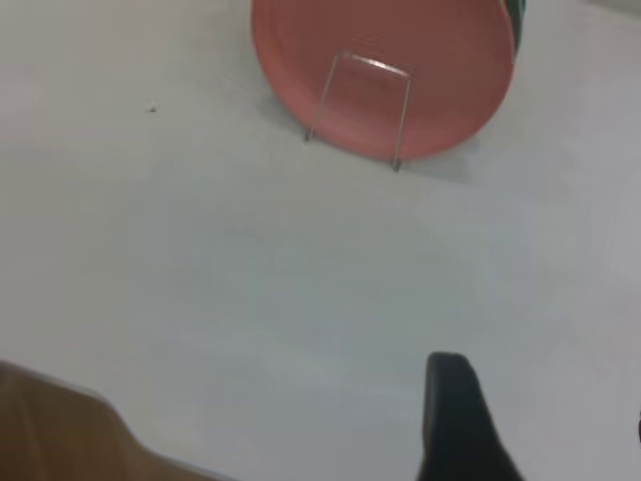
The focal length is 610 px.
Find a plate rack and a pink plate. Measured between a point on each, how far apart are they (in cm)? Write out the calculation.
Plate rack: at (404, 114), depth ≈ 54.0 cm
Pink plate: at (441, 81), depth ≈ 52.0 cm
Difference in the image plane ≈ 3.7 cm
Depth difference = 54.0 - 52.0 = 2.0 cm
Distance = sqrt(difference in the image plane^2 + depth difference^2) = sqrt(3.7^2 + 2.0^2) = 4.2 cm
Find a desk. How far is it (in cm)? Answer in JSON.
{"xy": [251, 282], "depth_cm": 46.7}
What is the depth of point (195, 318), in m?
0.447
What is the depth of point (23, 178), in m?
0.488
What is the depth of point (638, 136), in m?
0.594
